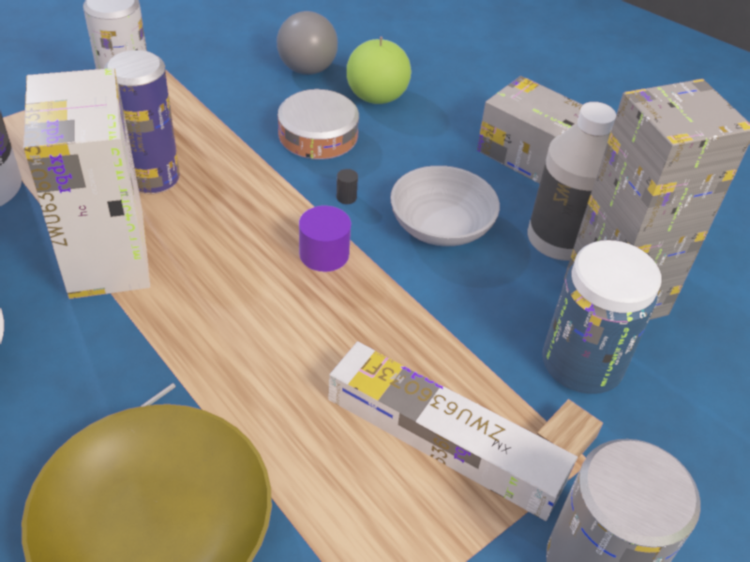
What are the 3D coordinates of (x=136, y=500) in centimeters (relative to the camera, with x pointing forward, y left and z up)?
(61.2, 17.2, -15.8)

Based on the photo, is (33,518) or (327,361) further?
(327,361)

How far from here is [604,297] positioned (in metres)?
0.62

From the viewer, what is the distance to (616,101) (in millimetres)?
1002

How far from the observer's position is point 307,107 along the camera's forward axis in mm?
900

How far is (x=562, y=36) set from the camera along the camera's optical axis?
3.596 feet

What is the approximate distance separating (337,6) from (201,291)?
20.72 inches

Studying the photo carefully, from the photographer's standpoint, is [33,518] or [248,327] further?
[248,327]

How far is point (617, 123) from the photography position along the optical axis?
66.0 cm

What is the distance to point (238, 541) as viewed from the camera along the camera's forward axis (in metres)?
0.58

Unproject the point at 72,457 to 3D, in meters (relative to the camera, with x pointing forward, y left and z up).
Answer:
(0.612, 0.217, -0.127)

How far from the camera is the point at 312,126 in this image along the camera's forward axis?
87.7 centimetres

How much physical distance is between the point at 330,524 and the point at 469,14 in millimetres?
749

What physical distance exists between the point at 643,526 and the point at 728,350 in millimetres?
299

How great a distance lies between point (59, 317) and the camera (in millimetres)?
730

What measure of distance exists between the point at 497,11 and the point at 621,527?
2.641ft
